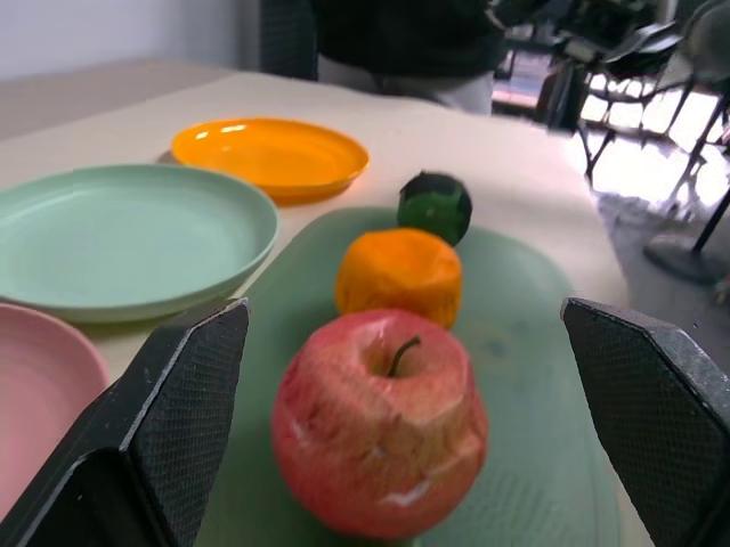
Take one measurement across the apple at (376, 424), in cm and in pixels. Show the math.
Physical span ≈ 7.2 cm
Endpoints: (272, 424), (487, 424)
Span in the image = 487 - 272 = 215 px
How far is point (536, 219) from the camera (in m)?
0.430
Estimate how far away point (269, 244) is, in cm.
28.9
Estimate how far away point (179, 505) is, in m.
0.065
